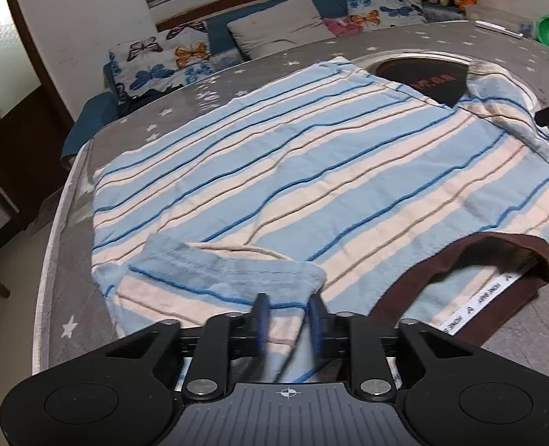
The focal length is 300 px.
Input: Please verify whether the lens is less than 29 cm from the point at x=519, y=275. Answer in JSON.
Output: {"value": true}
Input: How far is the point at x=273, y=207 to the point at x=519, y=275? I need it in cm. Answer in JSON.
Output: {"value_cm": 18.3}
Input: Looking at this photo, would you say the point at x=234, y=164 is nearer to the camera than the point at x=399, y=36? Answer in JSON.
Output: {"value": true}
